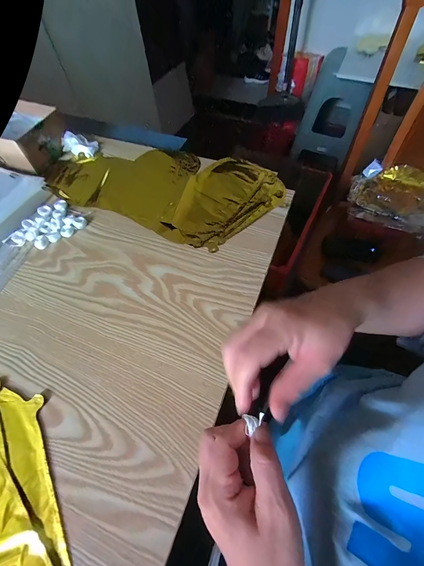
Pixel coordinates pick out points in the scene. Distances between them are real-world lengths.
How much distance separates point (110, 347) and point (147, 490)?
16.0cm

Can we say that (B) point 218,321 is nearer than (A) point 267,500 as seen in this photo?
No

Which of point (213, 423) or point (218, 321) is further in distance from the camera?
point (218, 321)

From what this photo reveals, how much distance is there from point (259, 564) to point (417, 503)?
0.114 m

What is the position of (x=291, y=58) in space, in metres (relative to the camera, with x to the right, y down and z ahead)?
(0.474, -1.335, 1.507)

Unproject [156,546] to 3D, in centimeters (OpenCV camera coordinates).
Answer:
(-5.1, 24.0, 23.0)

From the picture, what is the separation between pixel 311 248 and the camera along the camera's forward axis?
2.797 ft

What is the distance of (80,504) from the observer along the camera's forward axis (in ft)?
0.820

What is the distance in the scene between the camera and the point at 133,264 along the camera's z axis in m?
0.395

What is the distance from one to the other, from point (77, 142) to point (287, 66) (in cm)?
161.9

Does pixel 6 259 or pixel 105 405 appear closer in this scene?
pixel 105 405

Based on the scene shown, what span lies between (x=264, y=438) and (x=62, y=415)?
0.760 feet

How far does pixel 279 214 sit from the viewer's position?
433 millimetres

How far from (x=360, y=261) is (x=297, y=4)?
50.77 inches

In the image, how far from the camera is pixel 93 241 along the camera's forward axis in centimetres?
42.5

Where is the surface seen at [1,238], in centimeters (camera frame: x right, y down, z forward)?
(-35.9, -7.6, 43.1)

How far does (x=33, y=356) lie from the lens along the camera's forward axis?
1.081 feet

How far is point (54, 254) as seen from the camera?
1.355 feet

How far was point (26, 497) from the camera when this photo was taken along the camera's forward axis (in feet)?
0.831

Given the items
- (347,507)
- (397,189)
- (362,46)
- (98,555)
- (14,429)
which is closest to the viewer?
(347,507)

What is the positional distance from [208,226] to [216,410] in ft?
0.899

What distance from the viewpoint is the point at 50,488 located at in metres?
0.258

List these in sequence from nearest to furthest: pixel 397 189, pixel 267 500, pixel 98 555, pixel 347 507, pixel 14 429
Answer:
pixel 267 500
pixel 347 507
pixel 98 555
pixel 14 429
pixel 397 189
